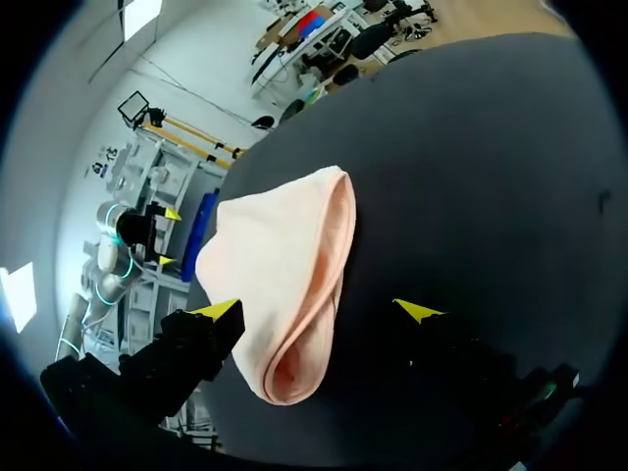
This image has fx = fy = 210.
Operator: Give the depth of the surface at (207, 142) relative to the camera. Answer in m. Tell me briefly.
Robot: Close to 1.81 m.
Operator: Estimate the real-world distance between the surface at (434, 77) and the surface at (208, 75). Answer in m. Answer in a sentence.
Robot: My estimate is 2.77 m.
Operator: how far apart the surface at (175, 235) and the surface at (423, 132)
Answer in m. Tell me briefly.
Robot: 2.17 m or so.
Operator: The surface at (208, 75) or the surface at (423, 132): which one is farther away from the camera? Answer in a sentence.
Robot: That's the surface at (208, 75).
Operator: Estimate the distance from the camera to the surface at (175, 235). Answer in m. Answer in a sentence.
Robot: The camera is 1.69 m from the surface at (175, 235).
